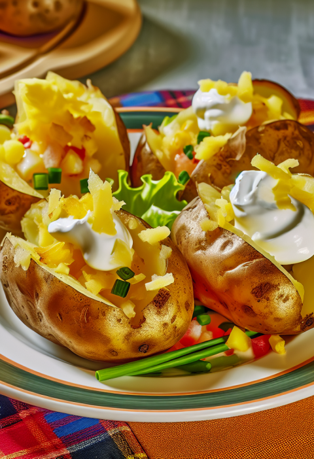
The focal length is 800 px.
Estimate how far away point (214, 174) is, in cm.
46.7
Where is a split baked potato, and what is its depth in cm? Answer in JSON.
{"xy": [227, 145], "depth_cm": 47.1}
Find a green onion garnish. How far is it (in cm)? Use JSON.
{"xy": [163, 359], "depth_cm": 39.1}
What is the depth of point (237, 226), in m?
0.402
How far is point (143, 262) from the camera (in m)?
0.390
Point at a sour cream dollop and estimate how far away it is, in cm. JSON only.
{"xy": [91, 240], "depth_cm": 37.7}
